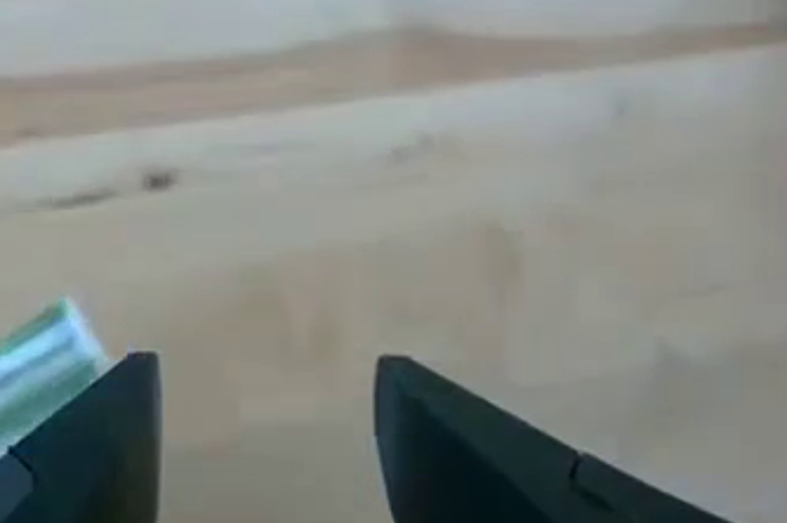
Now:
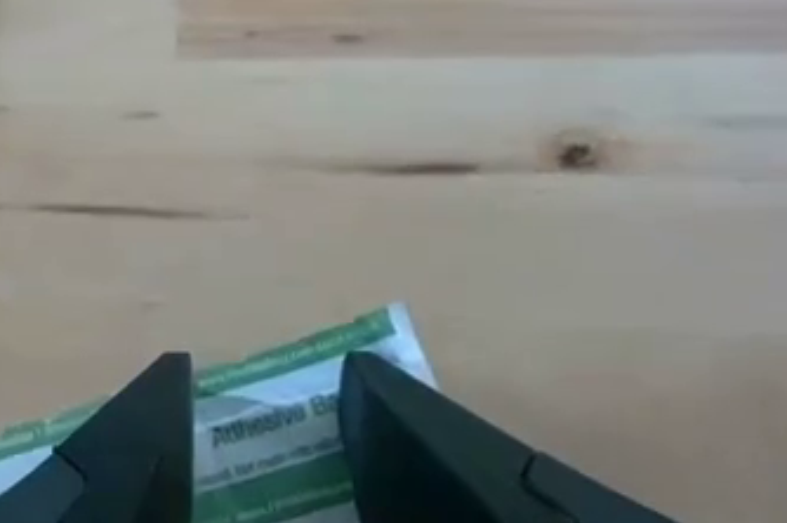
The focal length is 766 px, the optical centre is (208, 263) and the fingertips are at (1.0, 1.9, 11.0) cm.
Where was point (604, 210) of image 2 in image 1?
[173, 209]
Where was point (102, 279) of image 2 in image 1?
out of view
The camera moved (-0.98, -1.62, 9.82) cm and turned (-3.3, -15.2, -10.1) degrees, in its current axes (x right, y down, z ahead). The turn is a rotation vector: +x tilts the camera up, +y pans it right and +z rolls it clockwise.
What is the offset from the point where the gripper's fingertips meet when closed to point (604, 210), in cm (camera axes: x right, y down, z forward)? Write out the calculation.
Match in image 1: (173, 209)
Lens distortion: small
Corrected for the turn = (173, 209) rotated by (3.3, 15.2, 10.1) degrees = (393, 175)
Disparity in x = 393 - 604 = -211 px
Pixels from centre = 393 - 208 = 185 px
Depth = (focal length × move right - pixels from centre × move ahead) / disparity = (766 × (-0.98) - 185 × 9.82) / (-211) = (-750.68 - 1816.7) / (-211) = -2567.38 / (-211) = 12.2 cm
Right of the camera = (x - centre x) × depth / focal length = (604 - 208) × 12.2 / 766 = 6.3 cm
Down from the camera = (y - centre y) × depth / focal length = (210 - 263) × 12.2 / 766 = -0.8 cm
From the fingertips = (right, down, depth) - fingertips = (6.3, -0.8, 12.2) - (1.0, 1.9, 11.0) = (5.3, -2.7, 1.2) cm
Between the fingers? no
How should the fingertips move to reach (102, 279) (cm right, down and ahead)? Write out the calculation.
Match in image 1: out of view, so can't triangulate
Depth ≈ 12.9 cm
Right of the camera = (x - centre x) × depth / focal length = (102 - 208) × 12.9 / 766 = -1.8 cm
Down from the camera = (y - centre y) × depth / focal length = (279 - 263) × 12.9 / 766 = 0.3 cm
From the fingertips = (right, down, depth) - fingertips = (-1.8, 0.3, 12.9) - (1.0, 1.9, 11.0) = (-2.8, -1.6, 1.9) cm
Between the fingers? no
